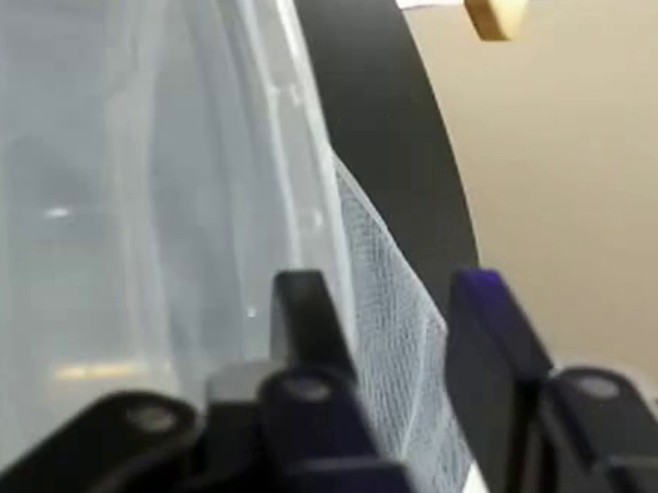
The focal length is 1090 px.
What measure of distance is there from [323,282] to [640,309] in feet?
3.244

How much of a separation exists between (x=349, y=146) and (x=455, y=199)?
12.7cm

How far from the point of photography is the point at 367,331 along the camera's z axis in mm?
530

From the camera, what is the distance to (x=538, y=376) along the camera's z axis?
5.43 inches

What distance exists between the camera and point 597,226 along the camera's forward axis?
3.791 ft

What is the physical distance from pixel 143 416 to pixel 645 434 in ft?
0.179

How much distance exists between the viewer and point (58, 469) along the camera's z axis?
10.8cm

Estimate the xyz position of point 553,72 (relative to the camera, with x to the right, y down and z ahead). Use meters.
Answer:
(0.247, -0.196, 1.258)

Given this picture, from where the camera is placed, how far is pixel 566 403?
0.424ft

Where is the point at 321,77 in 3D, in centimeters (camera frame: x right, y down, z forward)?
(-0.4, -7.6, 49.3)

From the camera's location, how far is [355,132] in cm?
52.1

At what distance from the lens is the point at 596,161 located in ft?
3.908

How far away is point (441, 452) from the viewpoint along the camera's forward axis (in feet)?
1.999

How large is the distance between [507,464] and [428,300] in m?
0.444

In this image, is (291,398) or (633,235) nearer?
(291,398)

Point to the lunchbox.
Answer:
(58,190)

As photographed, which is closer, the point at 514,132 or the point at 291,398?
the point at 291,398
